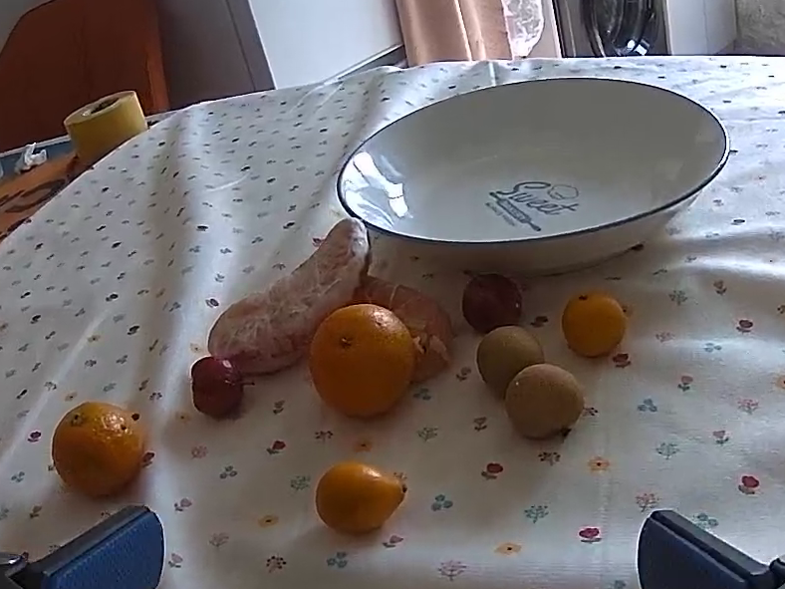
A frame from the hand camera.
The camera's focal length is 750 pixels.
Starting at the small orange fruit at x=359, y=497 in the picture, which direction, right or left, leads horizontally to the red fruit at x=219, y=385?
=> Left.
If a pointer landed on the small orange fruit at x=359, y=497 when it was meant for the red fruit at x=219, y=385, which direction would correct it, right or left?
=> Left.
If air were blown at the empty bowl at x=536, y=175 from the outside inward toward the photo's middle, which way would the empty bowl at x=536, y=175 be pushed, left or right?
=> Left.
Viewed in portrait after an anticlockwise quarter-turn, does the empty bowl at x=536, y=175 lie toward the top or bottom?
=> Top.
